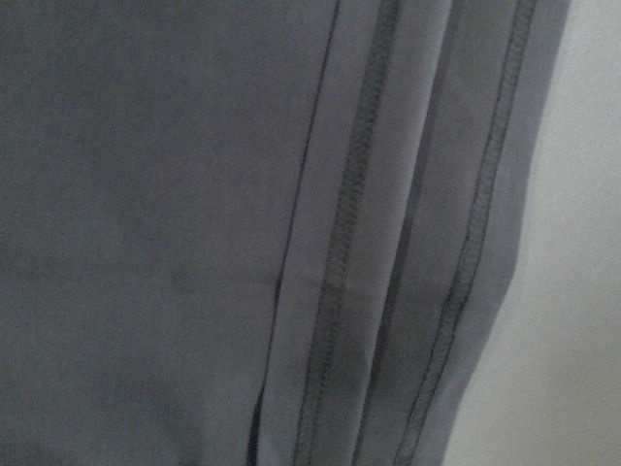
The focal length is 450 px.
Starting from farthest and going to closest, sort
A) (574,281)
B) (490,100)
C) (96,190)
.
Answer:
(574,281) → (490,100) → (96,190)

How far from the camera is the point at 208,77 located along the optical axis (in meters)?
0.139

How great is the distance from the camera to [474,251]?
0.160 m

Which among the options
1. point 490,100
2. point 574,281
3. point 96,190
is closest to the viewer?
point 96,190

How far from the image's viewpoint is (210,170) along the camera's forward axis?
142 mm

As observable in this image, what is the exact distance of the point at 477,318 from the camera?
0.167 m

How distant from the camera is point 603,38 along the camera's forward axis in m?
0.167

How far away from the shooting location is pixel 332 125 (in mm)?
147

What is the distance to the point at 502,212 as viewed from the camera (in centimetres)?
16.2

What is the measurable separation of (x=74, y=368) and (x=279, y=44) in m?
0.120

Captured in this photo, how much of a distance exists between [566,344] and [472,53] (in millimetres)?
119

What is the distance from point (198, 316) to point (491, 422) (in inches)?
4.80

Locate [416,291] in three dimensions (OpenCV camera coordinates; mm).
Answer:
(37, 21, 160)

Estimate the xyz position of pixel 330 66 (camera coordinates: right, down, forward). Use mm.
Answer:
(6, -53, 145)

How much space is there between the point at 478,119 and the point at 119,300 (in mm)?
134

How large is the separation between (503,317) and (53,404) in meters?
0.159

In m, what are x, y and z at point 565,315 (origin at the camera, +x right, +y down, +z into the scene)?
(0.101, 0.033, 0.178)

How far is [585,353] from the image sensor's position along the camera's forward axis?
0.182m

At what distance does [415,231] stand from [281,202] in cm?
4.8

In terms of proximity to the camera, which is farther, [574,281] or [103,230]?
[574,281]

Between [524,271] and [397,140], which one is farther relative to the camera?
[524,271]

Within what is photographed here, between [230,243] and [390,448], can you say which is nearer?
[230,243]

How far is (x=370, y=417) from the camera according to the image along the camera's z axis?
16.4 centimetres
